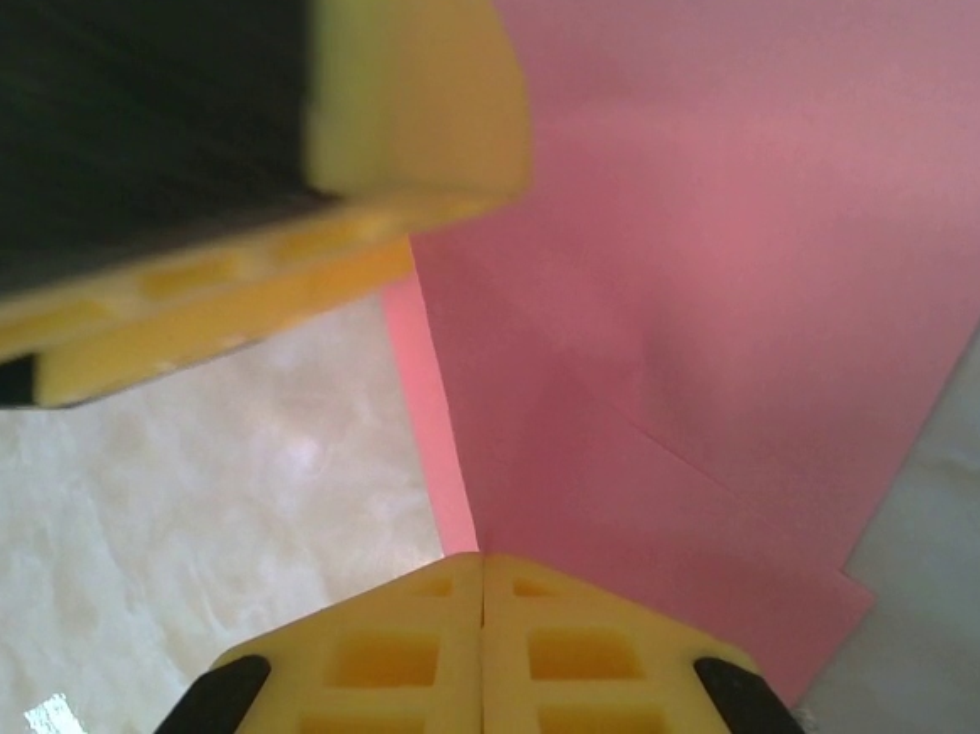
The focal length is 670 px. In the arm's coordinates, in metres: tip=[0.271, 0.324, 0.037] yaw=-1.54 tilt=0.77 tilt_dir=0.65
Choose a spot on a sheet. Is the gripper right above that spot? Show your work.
Sheet: at (753, 262)
Where the gripper would land: (573, 551)
Gap right in the picture ≈ 0.035 m
Gap up in the picture ≈ 0.049 m
Picture right, in the arm's axes = (cos(yaw), sin(yaw)) = (cos(-1.54), sin(-1.54)) = (0.031, -1.000)
Picture up, in the arm's axes = (-sin(yaw), cos(yaw)) = (1.000, 0.031)
Move = gap right · picture right + gap up · picture up = 0.035 · (0.031, -1.000) + 0.049 · (1.000, 0.031) = (0.050, -0.033) m
New position = tip + move = (0.271, 0.324) + (0.050, -0.033) = (0.321, 0.291) m
Length of the move = √(0.050² + (-0.033)²) = 0.060 m
Lined up (within 0.02 m)? 0.060 ≥ 0.02, so no
